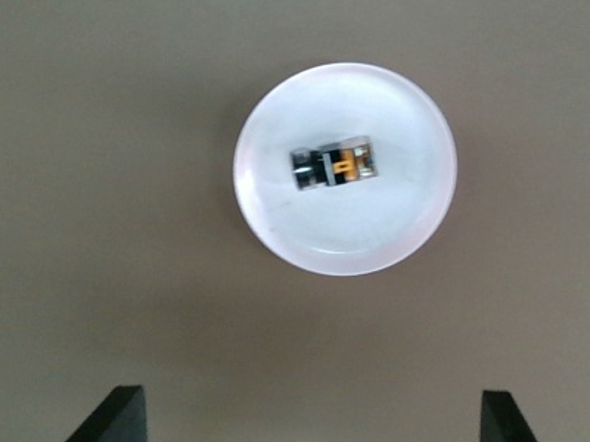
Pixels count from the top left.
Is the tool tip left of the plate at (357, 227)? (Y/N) Y
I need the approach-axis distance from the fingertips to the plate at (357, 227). 13.6 in
